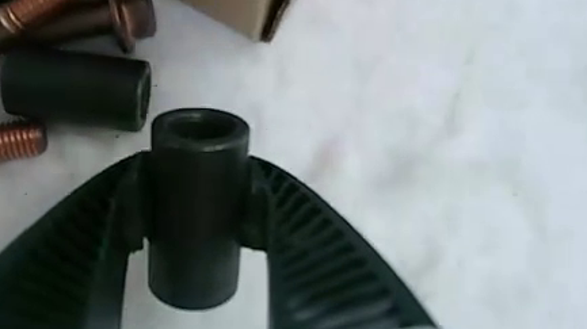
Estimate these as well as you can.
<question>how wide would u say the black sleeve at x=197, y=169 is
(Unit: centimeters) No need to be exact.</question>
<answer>2 cm</answer>
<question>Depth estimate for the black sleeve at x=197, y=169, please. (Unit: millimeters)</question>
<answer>117 mm</answer>
